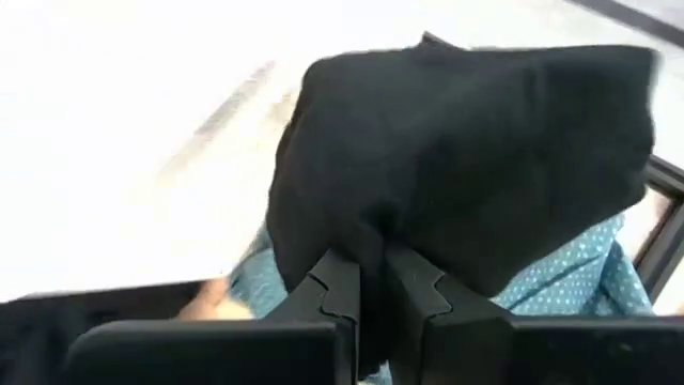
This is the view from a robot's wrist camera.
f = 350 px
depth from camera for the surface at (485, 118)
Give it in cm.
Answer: Roughly 10.8 cm.
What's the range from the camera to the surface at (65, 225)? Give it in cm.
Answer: I'd estimate 36.1 cm.
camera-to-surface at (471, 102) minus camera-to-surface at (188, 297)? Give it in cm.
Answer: Around -24.0 cm, I think.
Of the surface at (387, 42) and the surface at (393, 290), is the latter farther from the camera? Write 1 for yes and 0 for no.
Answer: 0
